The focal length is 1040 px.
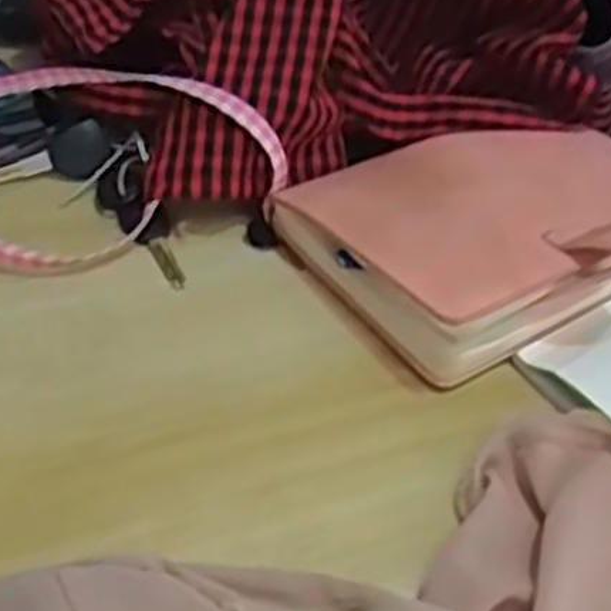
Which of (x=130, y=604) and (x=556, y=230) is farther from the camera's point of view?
(x=556, y=230)

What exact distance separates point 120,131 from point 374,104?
149 millimetres

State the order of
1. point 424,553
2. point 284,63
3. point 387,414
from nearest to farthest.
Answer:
point 424,553 < point 387,414 < point 284,63

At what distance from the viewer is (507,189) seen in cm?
57.4

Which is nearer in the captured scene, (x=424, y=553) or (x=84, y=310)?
(x=424, y=553)

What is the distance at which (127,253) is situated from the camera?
0.556m

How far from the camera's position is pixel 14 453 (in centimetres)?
45.9

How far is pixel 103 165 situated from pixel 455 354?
229 millimetres

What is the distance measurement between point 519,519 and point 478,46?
315mm

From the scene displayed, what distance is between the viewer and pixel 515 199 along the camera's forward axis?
0.566 metres

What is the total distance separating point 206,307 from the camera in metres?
0.548

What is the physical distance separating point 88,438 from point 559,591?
212 mm

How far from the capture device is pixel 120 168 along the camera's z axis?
0.588m

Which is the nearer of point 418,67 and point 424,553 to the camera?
point 424,553

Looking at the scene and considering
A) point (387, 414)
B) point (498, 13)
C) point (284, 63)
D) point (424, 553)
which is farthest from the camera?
point (498, 13)

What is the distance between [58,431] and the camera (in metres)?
0.469

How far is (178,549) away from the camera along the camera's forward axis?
43.8 centimetres

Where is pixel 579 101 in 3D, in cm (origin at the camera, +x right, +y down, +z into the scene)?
(16.0, -12.0, 63.4)

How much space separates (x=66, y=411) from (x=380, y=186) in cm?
22.1

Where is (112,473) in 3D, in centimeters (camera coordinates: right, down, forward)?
(-8.6, 7.6, 46.0)

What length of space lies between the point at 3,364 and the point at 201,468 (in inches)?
4.29

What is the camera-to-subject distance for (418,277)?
51.5cm

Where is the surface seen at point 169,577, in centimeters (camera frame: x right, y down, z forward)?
(-5.3, 10.6, 40.2)
